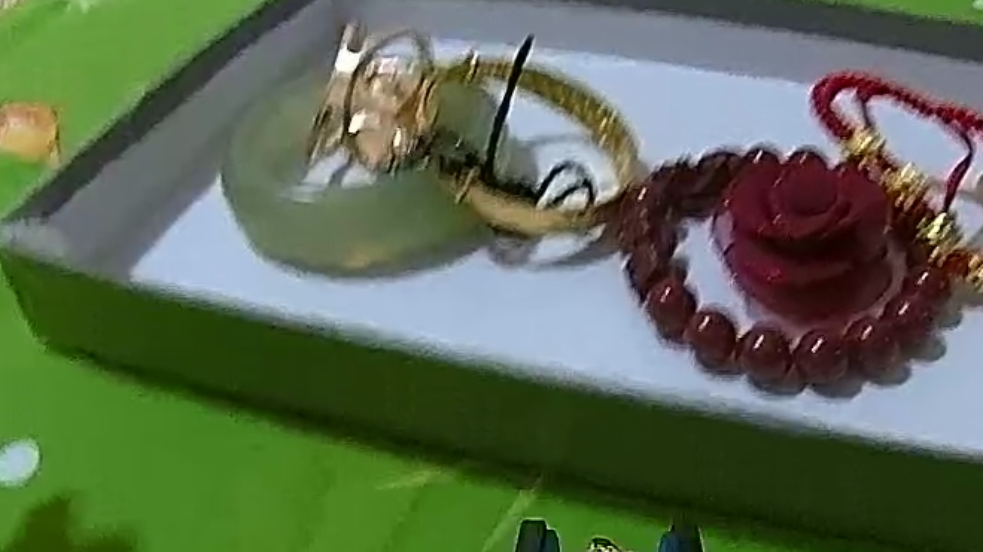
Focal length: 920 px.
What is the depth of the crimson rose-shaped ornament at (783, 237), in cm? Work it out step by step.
Physical size ≈ 3.9 cm
Endpoints: (718, 243), (890, 229)
Size in pixels = √((890 - 718)² + (243 - 229)²) = 173 px
Depth = focal length × physical size / size in pixels = 920 × 3.9 / 173 = 20.7 cm
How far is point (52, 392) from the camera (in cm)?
19.1
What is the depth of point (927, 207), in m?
0.199
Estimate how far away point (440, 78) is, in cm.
23.2
